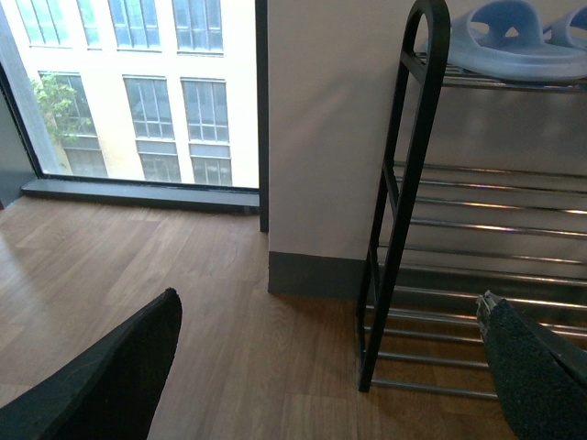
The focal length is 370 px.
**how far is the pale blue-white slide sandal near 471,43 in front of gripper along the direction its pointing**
About 34.9 cm, forward only.

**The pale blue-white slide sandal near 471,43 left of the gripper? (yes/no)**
No.

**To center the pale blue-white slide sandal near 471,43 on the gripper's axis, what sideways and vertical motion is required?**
It's 18.0 cm right and 4.4 cm up.

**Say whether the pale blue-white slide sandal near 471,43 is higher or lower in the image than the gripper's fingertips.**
In the image, the pale blue-white slide sandal near 471,43 appears higher than the gripper's fingertips.

